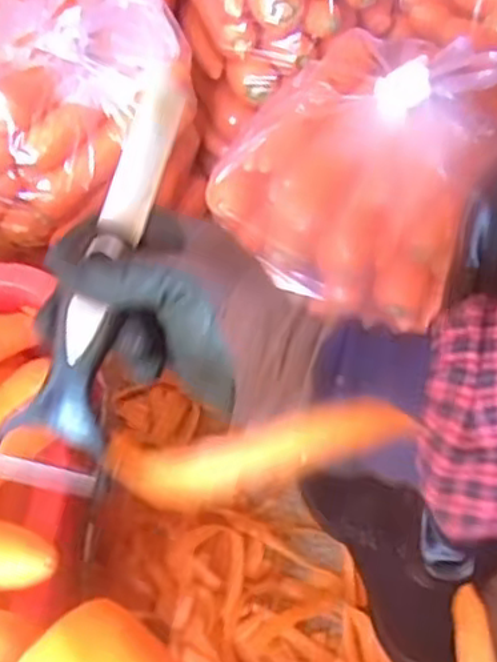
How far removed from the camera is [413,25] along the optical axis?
0.858m

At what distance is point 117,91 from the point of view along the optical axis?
0.759 m

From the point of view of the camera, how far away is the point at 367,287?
0.692 meters

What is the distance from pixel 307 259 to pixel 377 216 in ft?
0.225

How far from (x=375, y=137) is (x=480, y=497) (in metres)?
0.380

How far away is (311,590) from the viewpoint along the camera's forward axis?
77.0 cm

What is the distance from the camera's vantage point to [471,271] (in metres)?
0.471

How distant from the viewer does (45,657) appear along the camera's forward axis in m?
0.306

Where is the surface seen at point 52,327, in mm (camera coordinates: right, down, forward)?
(-90, -3, 385)

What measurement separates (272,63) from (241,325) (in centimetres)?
58.3

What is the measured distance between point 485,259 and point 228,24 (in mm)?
523

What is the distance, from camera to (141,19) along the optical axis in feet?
2.575

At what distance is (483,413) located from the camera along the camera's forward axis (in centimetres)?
33.8

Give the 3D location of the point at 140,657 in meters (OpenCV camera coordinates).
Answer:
(-0.038, 0.115, 0.308)

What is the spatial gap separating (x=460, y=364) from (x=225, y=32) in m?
0.641

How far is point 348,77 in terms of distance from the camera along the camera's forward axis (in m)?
0.709

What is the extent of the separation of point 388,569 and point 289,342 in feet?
1.262

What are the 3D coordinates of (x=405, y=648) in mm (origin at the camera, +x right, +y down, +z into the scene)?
(129, 255, 699)
